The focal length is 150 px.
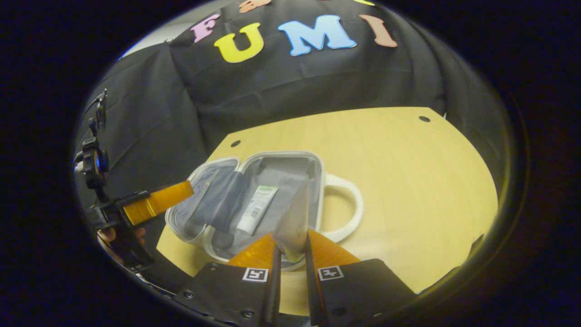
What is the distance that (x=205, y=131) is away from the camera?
0.88 metres

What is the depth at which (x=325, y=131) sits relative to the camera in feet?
1.60

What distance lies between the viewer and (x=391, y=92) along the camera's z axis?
1.698ft

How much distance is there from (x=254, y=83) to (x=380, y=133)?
2.166 feet

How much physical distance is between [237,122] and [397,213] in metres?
0.90

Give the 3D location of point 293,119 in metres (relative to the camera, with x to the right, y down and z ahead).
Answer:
(0.012, -0.254, 0.653)

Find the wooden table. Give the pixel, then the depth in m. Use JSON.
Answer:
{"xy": [399, 181], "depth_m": 0.258}

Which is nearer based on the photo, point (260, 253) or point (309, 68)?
point (260, 253)

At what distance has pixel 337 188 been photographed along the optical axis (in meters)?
0.30

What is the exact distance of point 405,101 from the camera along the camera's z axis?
52.5cm

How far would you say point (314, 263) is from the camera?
3.06 inches

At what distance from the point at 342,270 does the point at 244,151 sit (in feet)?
1.85

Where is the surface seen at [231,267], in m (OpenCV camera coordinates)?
(-0.037, 0.071, 0.065)

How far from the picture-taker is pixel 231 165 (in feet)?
1.32

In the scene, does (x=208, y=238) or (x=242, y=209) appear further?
(x=242, y=209)

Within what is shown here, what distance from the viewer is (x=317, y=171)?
0.30 meters

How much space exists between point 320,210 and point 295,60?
727mm

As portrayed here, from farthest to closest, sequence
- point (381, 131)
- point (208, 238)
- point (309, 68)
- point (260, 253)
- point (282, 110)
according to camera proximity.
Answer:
point (282, 110) > point (309, 68) > point (381, 131) > point (208, 238) > point (260, 253)
